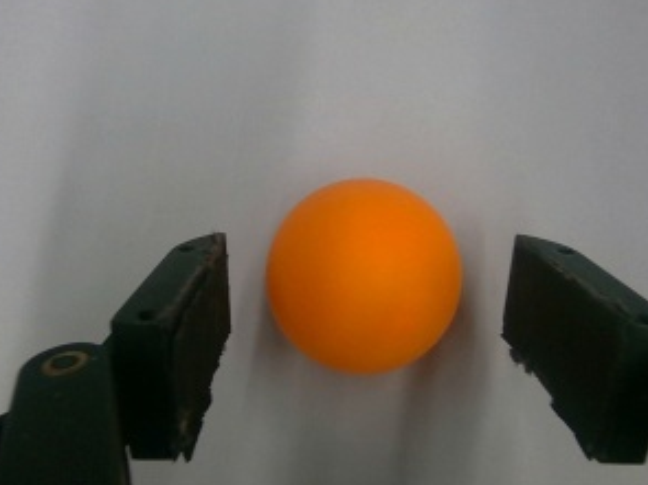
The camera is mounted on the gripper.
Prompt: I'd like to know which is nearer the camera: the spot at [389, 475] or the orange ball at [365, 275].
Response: The orange ball at [365, 275]

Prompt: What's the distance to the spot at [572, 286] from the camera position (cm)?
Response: Approximately 7.5 centimetres

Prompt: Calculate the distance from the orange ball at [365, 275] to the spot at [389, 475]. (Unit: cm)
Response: Approximately 6.1 centimetres

